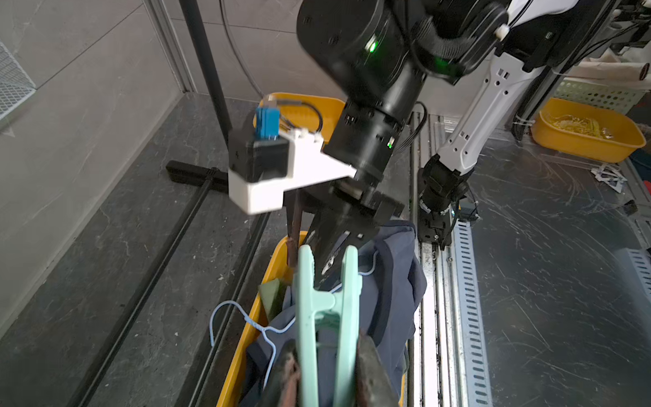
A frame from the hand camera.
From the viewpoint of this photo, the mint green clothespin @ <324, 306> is 9 cm away.
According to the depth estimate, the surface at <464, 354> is 49 cm from the camera.
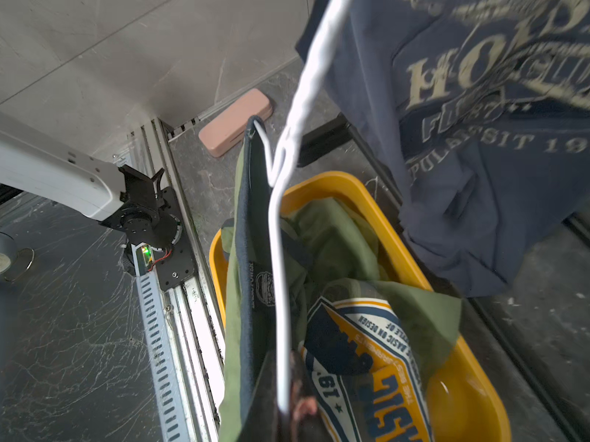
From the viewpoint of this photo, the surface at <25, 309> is 48 cm away.
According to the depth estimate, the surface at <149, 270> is 45 cm from the camera.
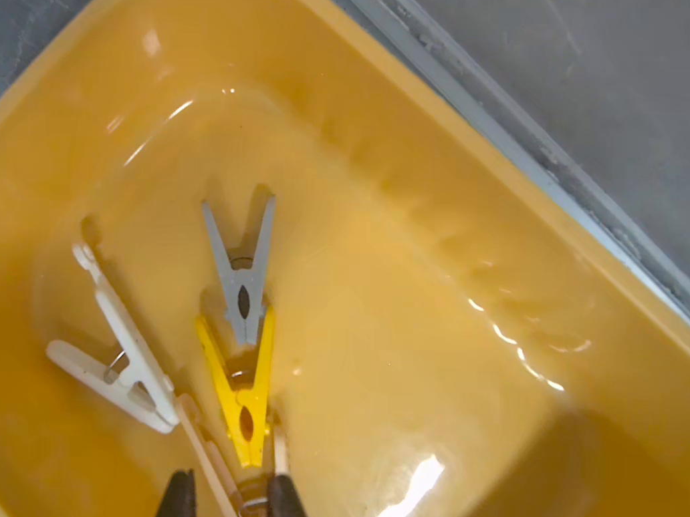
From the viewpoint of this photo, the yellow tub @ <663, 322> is 14 cm away.
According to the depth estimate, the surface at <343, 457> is 18 cm from the camera.
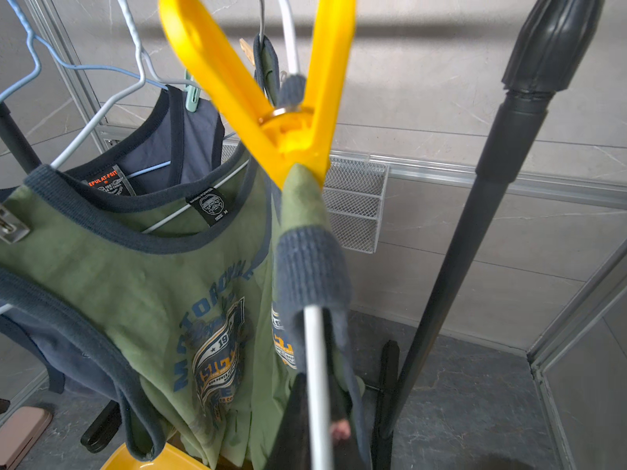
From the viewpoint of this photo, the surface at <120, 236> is 24 cm away.
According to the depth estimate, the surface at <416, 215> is 57 cm from the camera.
